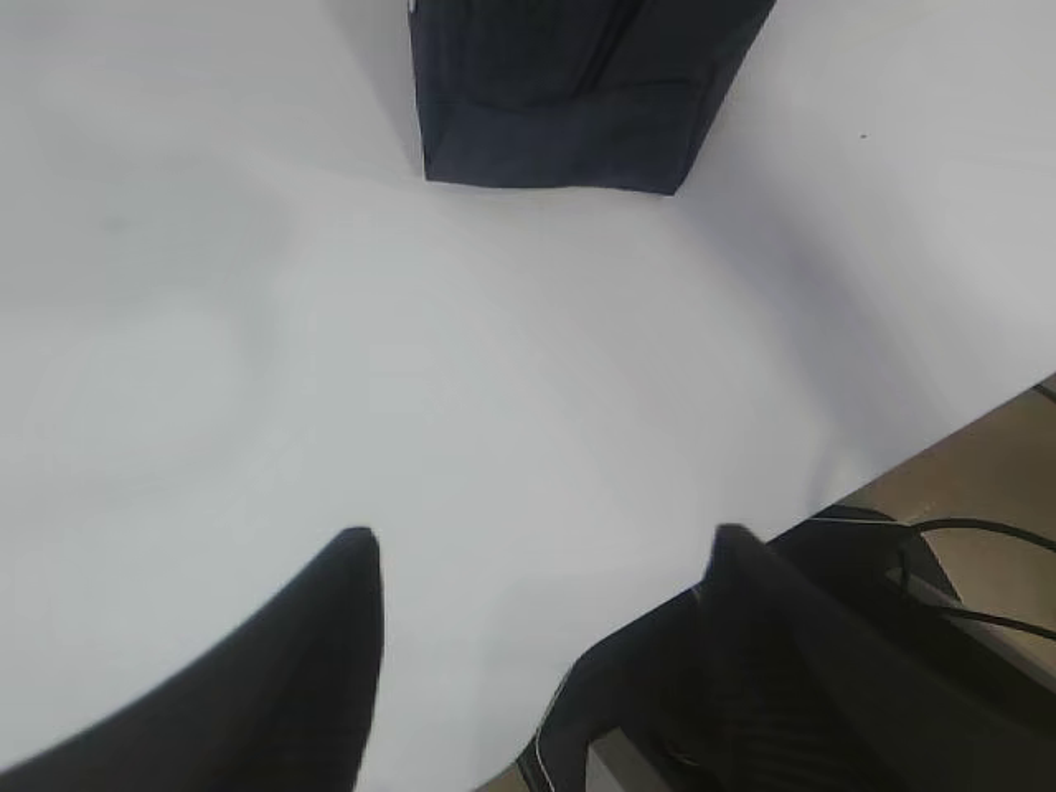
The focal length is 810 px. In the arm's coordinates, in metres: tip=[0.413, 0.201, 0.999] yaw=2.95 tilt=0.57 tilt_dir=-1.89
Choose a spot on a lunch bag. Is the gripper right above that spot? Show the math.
Lunch bag: pixel (570, 91)
Where the gripper would land: (490, 549)
Gap right in the picture: about 0.024 m
Gap up in the picture: about 0.167 m
Picture right, in the arm's axes = (cos(yaw), sin(yaw)) = (cos(2.95), sin(2.95)) = (-0.982, 0.190)
Picture up, in the arm's axes = (-sin(yaw), cos(yaw)) = (-0.190, -0.982)
Move = gap right * picture right + gap up * picture up = 0.024 * (-0.982, 0.190) + 0.167 * (-0.190, -0.982) = (-0.055, -0.159) m
Target = tip + move = (0.413, 0.201) + (-0.055, -0.159) = (0.358, 0.042) m
Distance to move = sqrt((-0.055)^2 + (-0.159)^2) = 0.168 m
Lined up (within 0.02 m)? 0.168 >= 0.02, so no
